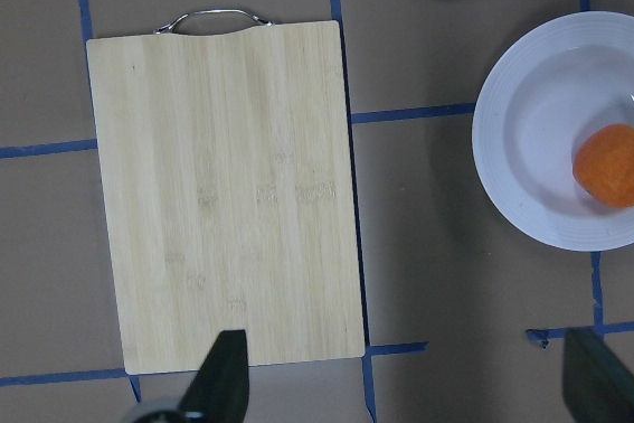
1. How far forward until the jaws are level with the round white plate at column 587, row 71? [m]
Approx. 0.351 m.
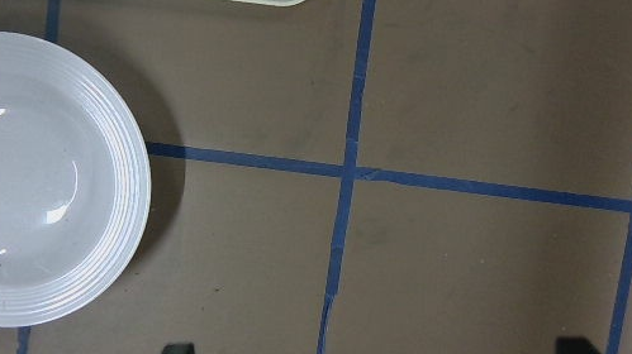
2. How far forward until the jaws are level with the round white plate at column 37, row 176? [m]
Approx. 0.305 m.
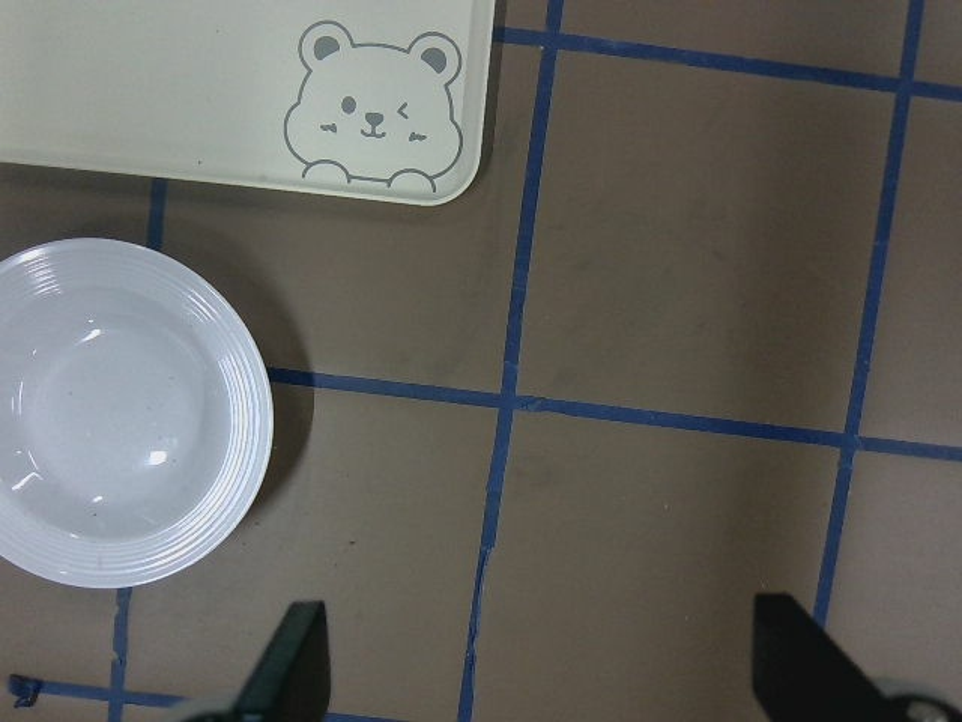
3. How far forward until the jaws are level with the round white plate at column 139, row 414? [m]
Approx. 0.306 m.
